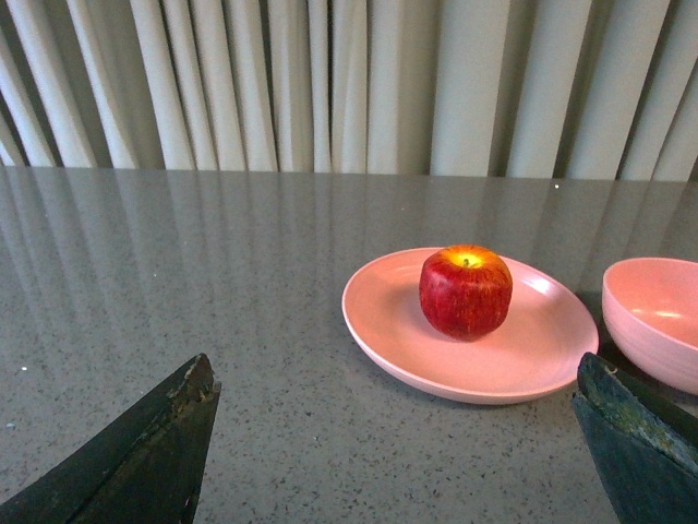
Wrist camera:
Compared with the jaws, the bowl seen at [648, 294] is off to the right.
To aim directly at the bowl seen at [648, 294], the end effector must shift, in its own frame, down.
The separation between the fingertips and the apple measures 22.2 centimeters.
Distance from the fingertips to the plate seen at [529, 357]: 26.7 centimeters.
